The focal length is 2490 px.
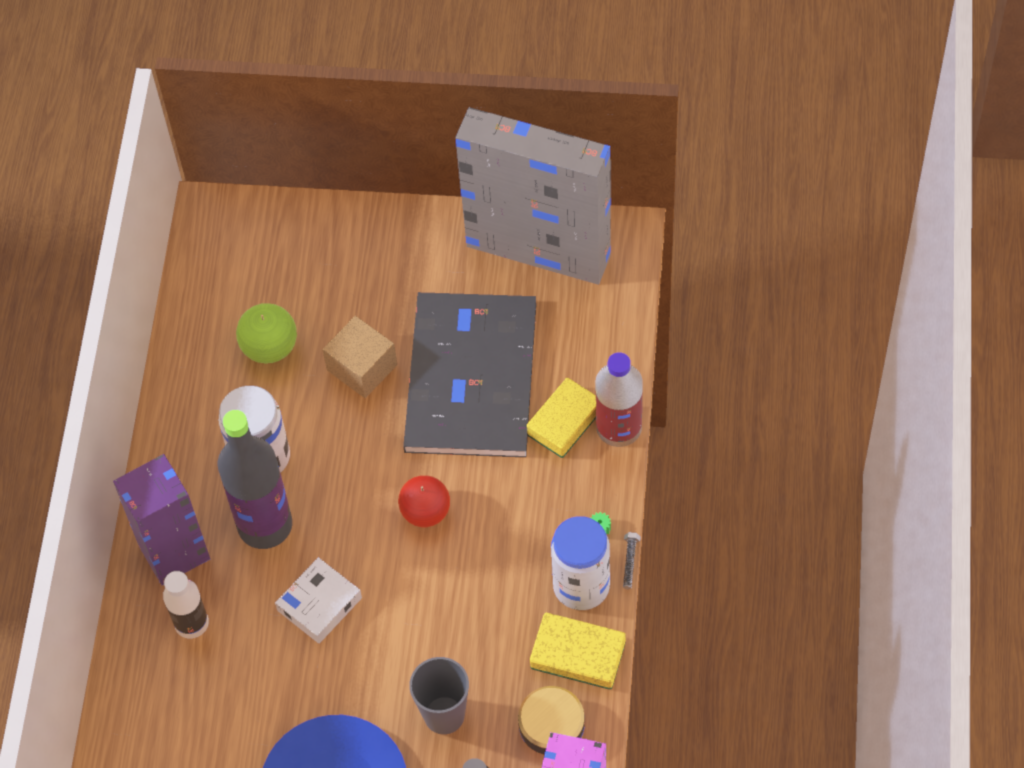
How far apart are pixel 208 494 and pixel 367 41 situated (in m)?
1.605

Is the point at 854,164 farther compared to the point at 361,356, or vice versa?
the point at 854,164

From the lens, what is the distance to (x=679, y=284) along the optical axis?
4498mm

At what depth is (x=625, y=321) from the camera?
351.0 cm

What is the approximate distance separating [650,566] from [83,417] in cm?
134.4

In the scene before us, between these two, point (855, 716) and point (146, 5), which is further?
point (146, 5)

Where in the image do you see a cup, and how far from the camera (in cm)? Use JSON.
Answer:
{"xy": [440, 693], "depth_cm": 323.6}

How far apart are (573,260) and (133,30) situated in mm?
1627

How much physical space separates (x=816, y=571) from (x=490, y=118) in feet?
4.029

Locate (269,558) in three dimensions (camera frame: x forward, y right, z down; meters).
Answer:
(3.354, -0.327, 0.235)

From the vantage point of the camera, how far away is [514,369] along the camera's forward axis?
345.8 centimetres

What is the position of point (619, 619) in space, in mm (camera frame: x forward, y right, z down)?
(3293, 142, 311)

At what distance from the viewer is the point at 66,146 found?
15.395 ft

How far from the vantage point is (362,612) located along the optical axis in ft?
10.865

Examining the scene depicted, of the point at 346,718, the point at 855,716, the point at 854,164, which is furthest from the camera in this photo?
the point at 854,164

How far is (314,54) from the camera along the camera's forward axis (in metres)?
4.773

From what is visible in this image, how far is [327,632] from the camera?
10.800ft

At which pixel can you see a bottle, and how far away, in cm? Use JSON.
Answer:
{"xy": [619, 402], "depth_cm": 330.4}

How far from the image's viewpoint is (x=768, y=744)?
160.35 inches
